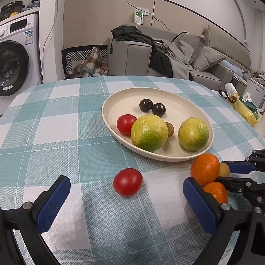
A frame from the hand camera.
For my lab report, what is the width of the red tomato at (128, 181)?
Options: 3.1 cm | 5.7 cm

3.1 cm

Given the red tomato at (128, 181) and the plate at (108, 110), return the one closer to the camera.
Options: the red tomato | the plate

the red tomato

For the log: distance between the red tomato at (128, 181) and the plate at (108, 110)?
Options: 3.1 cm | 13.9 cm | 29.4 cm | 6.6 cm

13.9 cm

